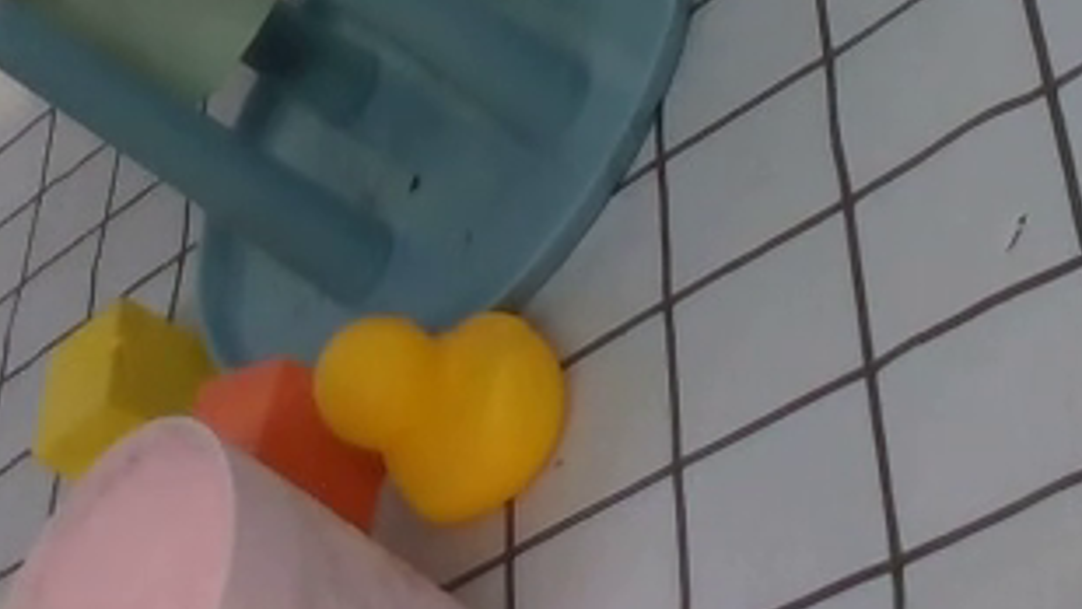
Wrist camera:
Operator: Answer right or left: where is the yellow duck at (463, 411) relative to the yellow block at (131, 369) in the photo?
Robot: right
Operator: Is a finger opening of 3.1 centimeters wide enough for the yellow duck at (463, 411)?
Robot: no
